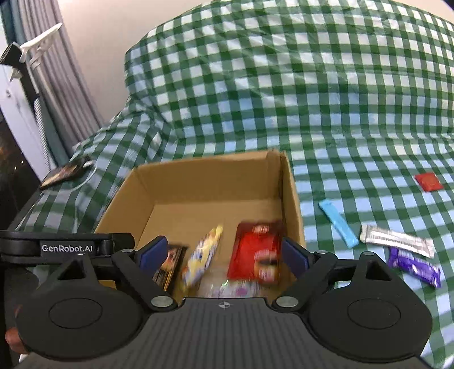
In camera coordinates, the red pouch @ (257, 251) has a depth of 30.5 centimeters.
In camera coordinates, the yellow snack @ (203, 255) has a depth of 30.4 centimeters.
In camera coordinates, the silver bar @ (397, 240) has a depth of 27.2 centimeters.
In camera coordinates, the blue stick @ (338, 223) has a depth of 34.4 centimeters.
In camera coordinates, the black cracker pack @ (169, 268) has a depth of 30.0 centimeters.
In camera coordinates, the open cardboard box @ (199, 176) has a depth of 38.5 centimeters.
